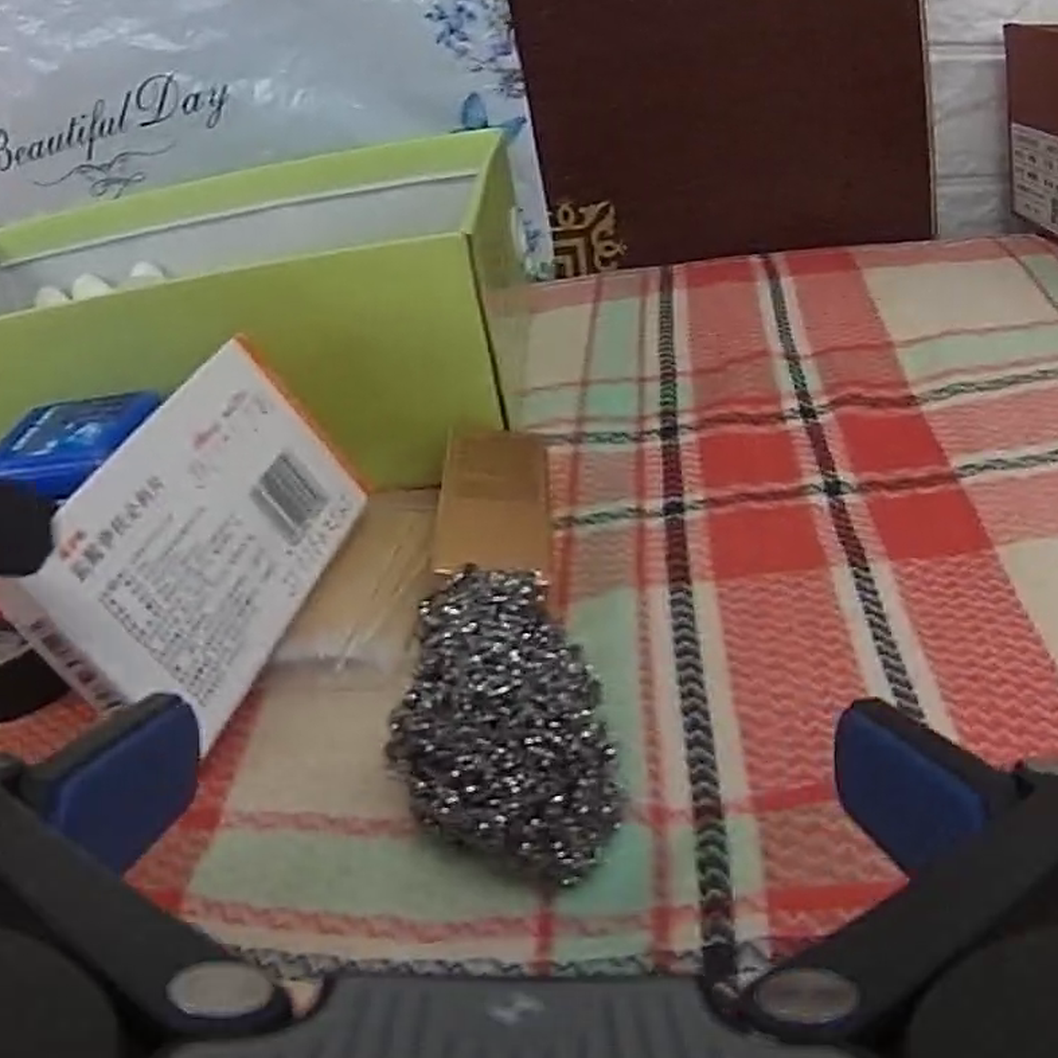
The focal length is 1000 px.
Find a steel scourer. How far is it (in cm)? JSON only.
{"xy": [504, 746], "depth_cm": 18.9}
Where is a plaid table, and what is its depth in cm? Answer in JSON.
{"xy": [1049, 531], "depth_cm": 26.4}
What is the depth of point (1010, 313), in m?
0.377
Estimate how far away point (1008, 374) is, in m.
0.339
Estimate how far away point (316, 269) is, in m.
0.305
